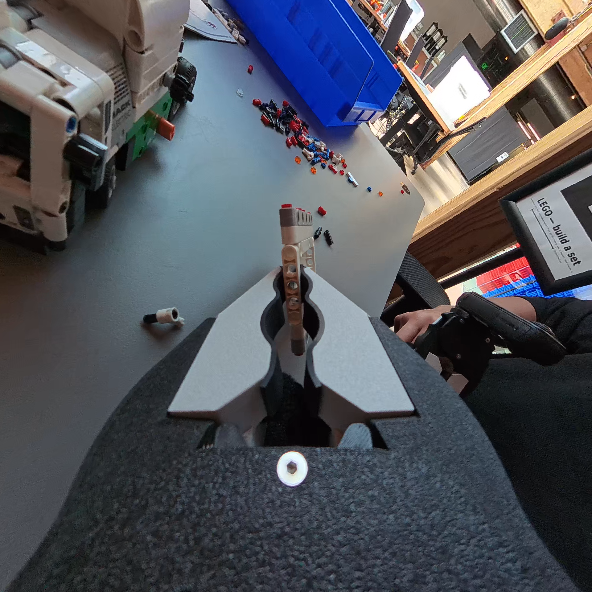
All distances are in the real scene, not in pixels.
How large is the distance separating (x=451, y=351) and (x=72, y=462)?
0.334m

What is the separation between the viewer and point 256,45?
0.382m

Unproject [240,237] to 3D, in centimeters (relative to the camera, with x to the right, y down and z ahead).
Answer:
(-4.4, -4.6, 19.5)

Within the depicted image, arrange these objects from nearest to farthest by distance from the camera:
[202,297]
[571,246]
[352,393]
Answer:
[352,393]
[202,297]
[571,246]

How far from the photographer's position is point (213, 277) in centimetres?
16.6

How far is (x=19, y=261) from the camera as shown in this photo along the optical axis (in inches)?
4.35

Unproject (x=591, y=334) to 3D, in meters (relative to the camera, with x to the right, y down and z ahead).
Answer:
(0.390, 0.050, 0.328)

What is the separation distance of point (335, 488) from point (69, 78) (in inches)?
5.34

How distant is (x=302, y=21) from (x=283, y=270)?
0.436 meters

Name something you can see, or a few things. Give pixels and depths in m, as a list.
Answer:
- blue bin [320,54]: 0.356 m
- big white lego truck [73,105]: 0.077 m
- grey table [192,224]: 0.173 m
- small lego sub-assembly [296,243]: 0.117 m
- black pin [150,318]: 0.126 m

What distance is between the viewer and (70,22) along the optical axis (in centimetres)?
8.8

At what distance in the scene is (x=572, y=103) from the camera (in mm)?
4501

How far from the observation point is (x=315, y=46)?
0.353 m

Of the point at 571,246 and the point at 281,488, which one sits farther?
the point at 571,246

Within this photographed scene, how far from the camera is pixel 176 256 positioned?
156 millimetres

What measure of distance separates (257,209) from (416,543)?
22.2 centimetres

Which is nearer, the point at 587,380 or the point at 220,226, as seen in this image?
the point at 220,226

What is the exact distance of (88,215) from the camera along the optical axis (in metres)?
0.135
